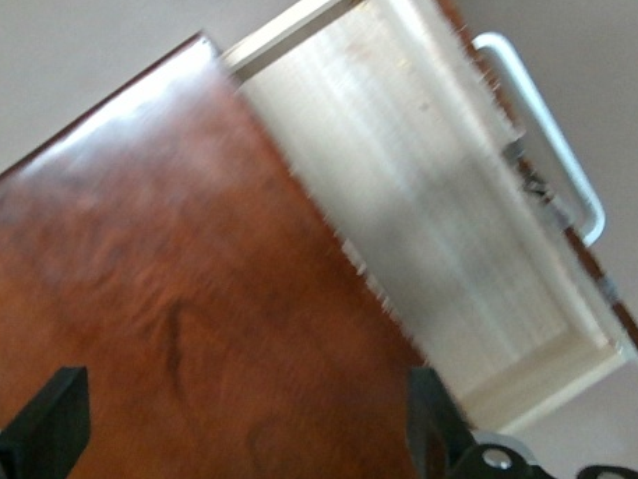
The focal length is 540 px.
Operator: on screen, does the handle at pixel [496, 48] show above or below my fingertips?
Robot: above
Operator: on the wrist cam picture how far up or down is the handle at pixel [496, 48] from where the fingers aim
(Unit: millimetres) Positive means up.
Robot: 132
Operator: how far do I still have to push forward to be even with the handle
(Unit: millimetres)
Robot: 218
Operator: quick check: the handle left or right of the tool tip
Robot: right
